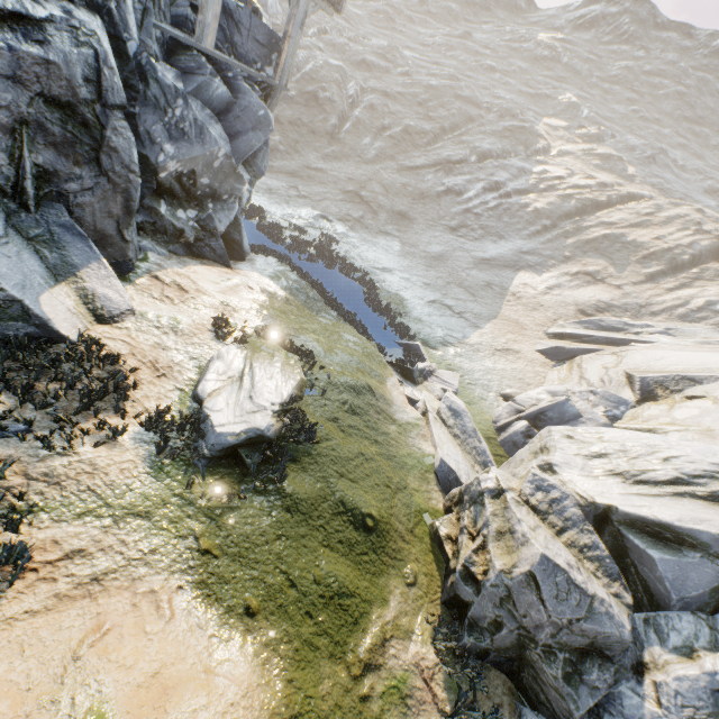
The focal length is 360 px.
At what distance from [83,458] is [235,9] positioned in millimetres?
16333

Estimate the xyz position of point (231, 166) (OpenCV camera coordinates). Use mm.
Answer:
(-4123, -6230, 11625)

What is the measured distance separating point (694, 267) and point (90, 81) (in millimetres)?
38869

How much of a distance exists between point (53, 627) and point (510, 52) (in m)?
88.6

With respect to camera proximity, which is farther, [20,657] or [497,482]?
[497,482]

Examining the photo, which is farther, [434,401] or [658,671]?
[434,401]

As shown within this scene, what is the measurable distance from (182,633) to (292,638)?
1544 mm

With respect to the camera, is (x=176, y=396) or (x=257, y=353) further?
(x=257, y=353)

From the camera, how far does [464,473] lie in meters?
10.0

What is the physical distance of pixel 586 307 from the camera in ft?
78.7

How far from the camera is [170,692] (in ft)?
12.6

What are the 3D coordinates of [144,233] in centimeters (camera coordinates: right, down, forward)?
(-602, -354, 1006)

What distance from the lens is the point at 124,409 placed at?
19.8 feet

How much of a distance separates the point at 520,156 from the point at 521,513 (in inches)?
1620

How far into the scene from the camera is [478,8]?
77250 mm

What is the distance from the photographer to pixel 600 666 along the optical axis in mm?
5910

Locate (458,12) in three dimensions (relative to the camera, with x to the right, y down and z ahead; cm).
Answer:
(2014, -7020, 7281)

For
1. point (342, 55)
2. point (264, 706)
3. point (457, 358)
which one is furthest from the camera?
point (342, 55)

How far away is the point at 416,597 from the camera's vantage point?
681 centimetres

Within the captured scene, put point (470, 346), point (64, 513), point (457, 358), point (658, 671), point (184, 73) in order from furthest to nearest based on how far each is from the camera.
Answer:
1. point (470, 346)
2. point (457, 358)
3. point (184, 73)
4. point (658, 671)
5. point (64, 513)

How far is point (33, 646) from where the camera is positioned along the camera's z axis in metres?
3.60

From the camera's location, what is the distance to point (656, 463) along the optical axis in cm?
901

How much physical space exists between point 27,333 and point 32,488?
2.41m
